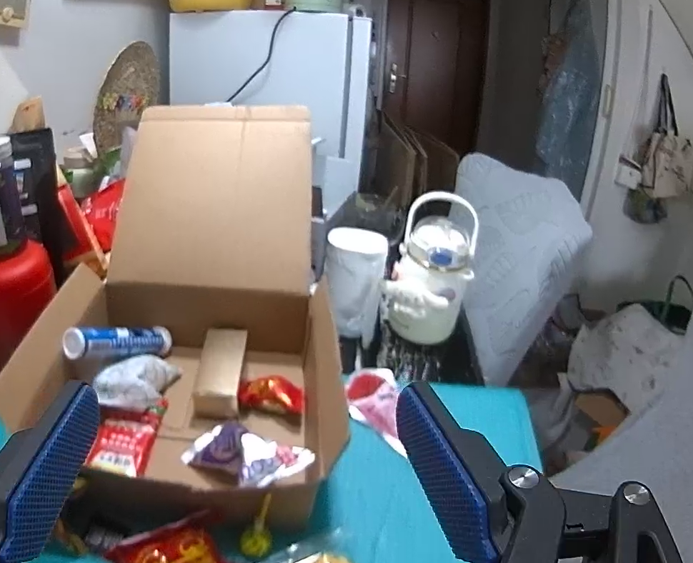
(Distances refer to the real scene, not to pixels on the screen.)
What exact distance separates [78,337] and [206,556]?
0.716ft

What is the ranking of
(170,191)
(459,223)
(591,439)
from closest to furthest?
(170,191), (459,223), (591,439)

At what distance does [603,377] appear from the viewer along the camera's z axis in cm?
136.0

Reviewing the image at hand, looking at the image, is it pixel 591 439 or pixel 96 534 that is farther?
pixel 591 439

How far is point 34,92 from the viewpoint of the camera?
58.5cm

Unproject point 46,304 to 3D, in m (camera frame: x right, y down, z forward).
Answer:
(-0.300, 0.027, 0.371)

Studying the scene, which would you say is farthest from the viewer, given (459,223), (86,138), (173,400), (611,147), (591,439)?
(611,147)

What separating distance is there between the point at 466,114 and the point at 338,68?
10.152 ft

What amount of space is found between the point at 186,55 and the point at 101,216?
0.611 m

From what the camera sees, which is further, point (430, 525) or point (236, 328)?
point (236, 328)

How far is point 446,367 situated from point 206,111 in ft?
1.507

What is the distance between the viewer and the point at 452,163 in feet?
4.167

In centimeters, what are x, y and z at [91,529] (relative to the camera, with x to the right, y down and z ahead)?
(-19.7, 21.2, 27.7)

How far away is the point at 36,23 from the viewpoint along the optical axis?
21.06 inches

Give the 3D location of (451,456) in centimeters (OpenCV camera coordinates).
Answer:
(2.5, 3.8, 9.1)

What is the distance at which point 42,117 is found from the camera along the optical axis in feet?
1.254

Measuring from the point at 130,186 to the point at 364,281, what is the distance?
31.1cm

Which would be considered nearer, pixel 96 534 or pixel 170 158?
pixel 96 534

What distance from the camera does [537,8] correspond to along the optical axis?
8.366 ft

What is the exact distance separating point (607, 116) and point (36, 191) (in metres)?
1.975

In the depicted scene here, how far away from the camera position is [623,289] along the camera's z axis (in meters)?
1.864

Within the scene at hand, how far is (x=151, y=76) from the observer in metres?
0.726

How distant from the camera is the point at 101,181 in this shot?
659 millimetres
